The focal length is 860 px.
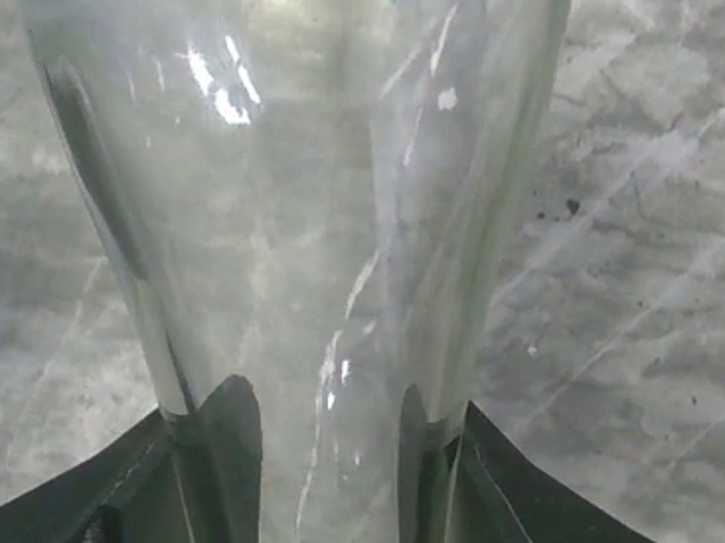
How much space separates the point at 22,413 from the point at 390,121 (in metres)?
0.12

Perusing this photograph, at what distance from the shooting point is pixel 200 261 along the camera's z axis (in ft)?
0.63

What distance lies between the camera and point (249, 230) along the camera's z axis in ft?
0.62

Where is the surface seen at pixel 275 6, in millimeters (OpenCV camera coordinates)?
(-19, -57, 187)

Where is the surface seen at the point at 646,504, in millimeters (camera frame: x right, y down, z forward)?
(75, 61, 224)

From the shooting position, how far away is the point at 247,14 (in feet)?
0.62

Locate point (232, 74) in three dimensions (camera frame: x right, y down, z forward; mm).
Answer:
(-29, -43, 190)

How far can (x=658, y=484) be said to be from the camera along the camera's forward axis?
8.77 inches

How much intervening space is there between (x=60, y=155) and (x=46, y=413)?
0.07 meters

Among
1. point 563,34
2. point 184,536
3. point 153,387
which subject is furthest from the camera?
point 153,387

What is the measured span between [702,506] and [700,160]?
9.1cm

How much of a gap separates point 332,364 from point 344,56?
0.07 m

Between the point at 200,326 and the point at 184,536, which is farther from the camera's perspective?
the point at 200,326

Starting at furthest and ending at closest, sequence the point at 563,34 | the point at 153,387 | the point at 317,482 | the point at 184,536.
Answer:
the point at 153,387 > the point at 563,34 > the point at 317,482 > the point at 184,536

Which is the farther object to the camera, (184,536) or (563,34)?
(563,34)

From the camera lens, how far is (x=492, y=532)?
87mm

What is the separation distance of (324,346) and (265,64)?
63 mm

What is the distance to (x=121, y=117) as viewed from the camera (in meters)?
0.20

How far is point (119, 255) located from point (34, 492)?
0.12 metres

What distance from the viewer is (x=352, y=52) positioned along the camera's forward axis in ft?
0.61

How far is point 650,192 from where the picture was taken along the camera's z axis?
0.21m

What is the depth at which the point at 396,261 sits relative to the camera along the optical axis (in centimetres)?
18.4

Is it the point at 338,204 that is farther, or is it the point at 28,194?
the point at 28,194
